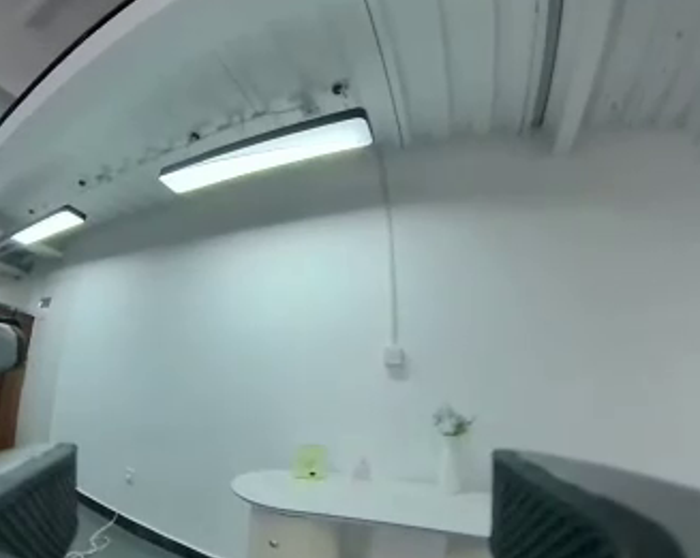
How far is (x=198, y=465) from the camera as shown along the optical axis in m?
1.619

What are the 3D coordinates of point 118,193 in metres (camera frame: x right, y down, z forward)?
(-1.887, -0.743, 2.191)

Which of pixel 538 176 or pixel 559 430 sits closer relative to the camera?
pixel 559 430

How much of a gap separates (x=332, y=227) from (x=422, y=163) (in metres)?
0.673

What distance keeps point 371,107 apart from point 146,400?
236.1 centimetres

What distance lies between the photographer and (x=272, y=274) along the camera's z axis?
1930 mm

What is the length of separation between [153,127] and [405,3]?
1.522 metres

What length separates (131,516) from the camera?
1.569 metres

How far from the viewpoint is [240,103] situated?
1567 mm

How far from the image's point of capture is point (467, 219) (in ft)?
5.754

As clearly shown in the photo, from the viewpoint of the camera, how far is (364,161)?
204.2cm

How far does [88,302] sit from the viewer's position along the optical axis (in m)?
2.328

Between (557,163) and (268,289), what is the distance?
6.069 ft

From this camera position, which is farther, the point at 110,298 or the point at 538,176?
the point at 110,298

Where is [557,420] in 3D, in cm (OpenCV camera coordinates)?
(96.4, 61.9, 133.6)

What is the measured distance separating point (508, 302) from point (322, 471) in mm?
1185

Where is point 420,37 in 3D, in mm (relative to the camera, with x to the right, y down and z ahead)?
(367, -1089, 1305)

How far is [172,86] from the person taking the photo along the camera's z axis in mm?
1370

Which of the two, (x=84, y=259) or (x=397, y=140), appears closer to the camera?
(x=397, y=140)

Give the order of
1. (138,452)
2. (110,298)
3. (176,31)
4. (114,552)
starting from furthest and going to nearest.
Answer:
1. (110,298)
2. (138,452)
3. (114,552)
4. (176,31)

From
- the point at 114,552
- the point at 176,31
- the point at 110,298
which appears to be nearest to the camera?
the point at 176,31

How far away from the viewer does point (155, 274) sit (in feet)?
7.207

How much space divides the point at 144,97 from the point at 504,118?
80.59 inches
